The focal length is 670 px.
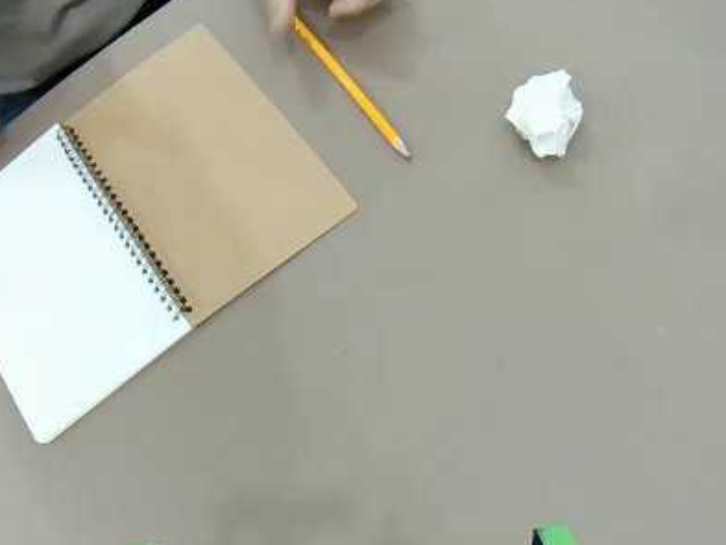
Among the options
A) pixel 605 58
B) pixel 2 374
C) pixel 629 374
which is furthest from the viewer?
pixel 605 58

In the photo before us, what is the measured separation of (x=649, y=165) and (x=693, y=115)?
0.06m

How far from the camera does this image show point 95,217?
466 mm

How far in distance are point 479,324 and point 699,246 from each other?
17.0 cm

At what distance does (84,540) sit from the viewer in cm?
40.9

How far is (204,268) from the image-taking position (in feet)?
1.48

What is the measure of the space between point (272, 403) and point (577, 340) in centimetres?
20.3

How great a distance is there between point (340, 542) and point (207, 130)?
0.31 metres

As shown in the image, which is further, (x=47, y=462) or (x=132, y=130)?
(x=132, y=130)

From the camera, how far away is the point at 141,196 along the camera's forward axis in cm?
46.9

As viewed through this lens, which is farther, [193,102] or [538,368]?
[193,102]

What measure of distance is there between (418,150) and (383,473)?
220mm

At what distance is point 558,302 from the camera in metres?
0.43

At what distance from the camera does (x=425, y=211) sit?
451 mm

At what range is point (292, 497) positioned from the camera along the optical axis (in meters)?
0.41

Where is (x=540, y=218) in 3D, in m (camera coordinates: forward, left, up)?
(0.443, -0.120, 0.037)

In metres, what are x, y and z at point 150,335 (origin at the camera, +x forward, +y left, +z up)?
(0.440, 0.145, -0.042)

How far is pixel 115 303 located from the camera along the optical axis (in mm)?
447

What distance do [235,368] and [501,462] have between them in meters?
0.18

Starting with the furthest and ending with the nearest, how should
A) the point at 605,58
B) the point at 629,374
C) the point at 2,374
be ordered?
the point at 605,58
the point at 2,374
the point at 629,374

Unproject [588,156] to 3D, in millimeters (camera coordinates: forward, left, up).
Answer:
(453, -160, 84)

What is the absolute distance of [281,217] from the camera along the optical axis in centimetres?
45.7

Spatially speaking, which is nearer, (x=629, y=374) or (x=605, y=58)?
(x=629, y=374)
